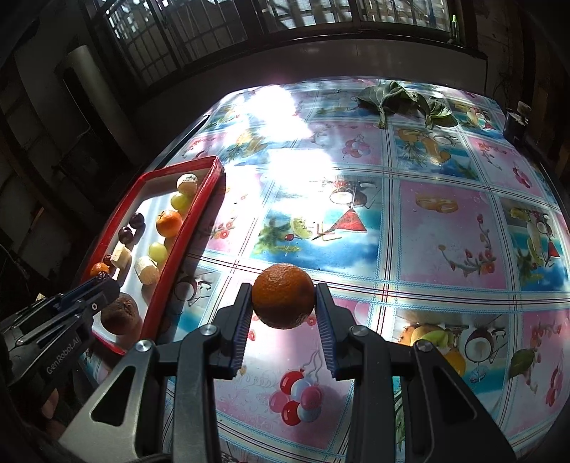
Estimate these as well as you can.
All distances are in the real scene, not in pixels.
[request] Can you measure point <360, 126> to point <292, 123>? Reply in plain English.
[reply] Straight-line distance, point <360, 126> to point <292, 123>: 12.5 cm.
[request] More than 50 cm between the camera and point <360, 126>? (yes/no)
[reply] no
[request] Could you estimate how far point <351, 131> is from the camera? Reply in plain English.
[reply] Measured from the camera, point <351, 131> is 30.6 cm away.
[request] Say how far point <128, 141> is from point <351, 131>. Reply in plain English.
[reply] distance from point <128, 141> to point <351, 131> is roughly 189.6 cm
[request] How far do you reckon point <197, 99> is from point <341, 390>? Reply in plain English.
[reply] The straight-line distance between point <197, 99> and point <341, 390> is 169.7 cm.
